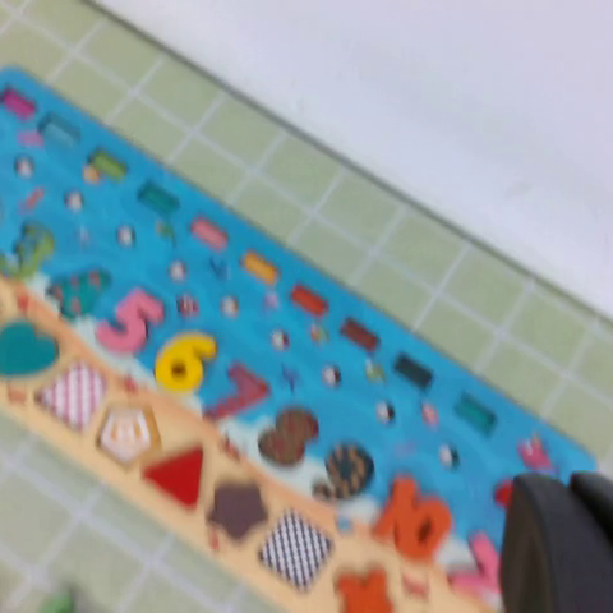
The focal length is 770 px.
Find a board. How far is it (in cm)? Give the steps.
Pixel: (234, 332)
Edge pixels: (120, 490), (284, 248)
Size in pixels = √((284 − 120)² + (490 − 248)²) = 292 px
True size ≈ 18.4 cm
Distance = focal length × true size / size in pixels = 770 × 18.4 / 292 = 48.5 cm
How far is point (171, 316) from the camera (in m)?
0.469
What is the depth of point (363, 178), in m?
0.541
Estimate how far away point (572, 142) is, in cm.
42.3
